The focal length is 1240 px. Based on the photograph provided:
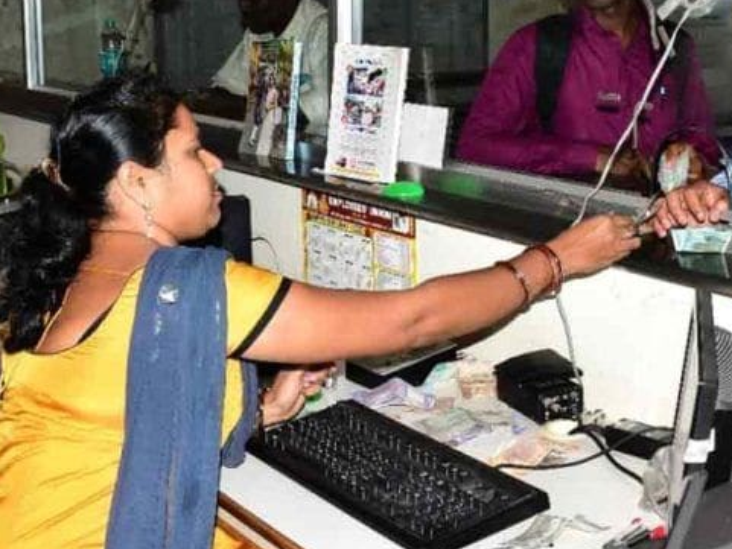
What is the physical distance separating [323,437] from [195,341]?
41 centimetres

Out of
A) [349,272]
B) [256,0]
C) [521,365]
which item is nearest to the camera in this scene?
[521,365]

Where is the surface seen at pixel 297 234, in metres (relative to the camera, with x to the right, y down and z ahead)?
(-0.14, -0.08, 2.55)

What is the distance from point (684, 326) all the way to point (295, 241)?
0.99m

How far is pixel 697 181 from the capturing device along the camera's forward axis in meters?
2.00

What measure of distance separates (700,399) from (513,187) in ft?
3.39

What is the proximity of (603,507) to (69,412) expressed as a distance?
2.36 feet

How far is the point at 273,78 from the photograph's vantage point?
263 cm

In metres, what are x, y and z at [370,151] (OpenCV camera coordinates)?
(0.01, -0.24, 2.36)

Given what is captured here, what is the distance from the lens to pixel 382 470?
1.74m

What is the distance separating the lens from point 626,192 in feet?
6.80

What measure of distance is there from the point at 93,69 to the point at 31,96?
0.91 ft

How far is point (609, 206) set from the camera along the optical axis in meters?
2.05

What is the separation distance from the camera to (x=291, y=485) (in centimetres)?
177

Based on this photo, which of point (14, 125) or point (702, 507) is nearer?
point (702, 507)

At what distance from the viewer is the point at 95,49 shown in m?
4.11

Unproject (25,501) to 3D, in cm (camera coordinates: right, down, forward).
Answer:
(-44, 29, 162)

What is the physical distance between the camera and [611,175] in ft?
7.35

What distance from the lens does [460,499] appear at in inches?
64.4

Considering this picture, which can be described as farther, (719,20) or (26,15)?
(26,15)

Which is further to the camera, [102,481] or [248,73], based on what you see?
[248,73]

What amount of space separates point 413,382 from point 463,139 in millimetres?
581

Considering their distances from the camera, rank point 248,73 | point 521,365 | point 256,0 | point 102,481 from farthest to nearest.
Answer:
point 256,0, point 248,73, point 521,365, point 102,481
